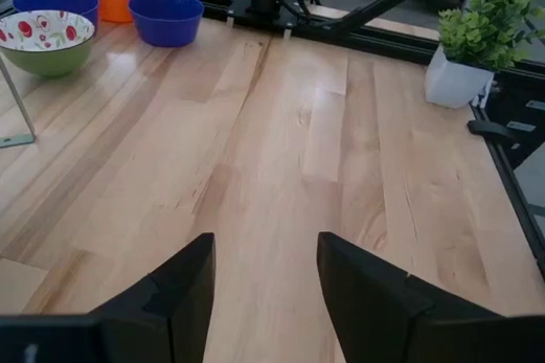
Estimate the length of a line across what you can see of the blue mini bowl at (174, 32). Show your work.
True size: about 9.9 cm
Edges: (135, 23), (199, 23)
Size in pixels = 199 - 135 = 64 px
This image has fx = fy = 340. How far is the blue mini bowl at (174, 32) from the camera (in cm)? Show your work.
Distance = focal length * true size / size in pixels = 340 * 9.9 / 64 = 52.6 cm
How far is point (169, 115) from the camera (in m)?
0.430
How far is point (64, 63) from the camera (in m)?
0.426
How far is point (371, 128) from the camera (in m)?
0.462
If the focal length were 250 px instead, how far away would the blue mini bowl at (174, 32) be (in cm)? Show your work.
Distance = focal length * true size / size in pixels = 250 * 9.9 / 64 = 38.7 cm
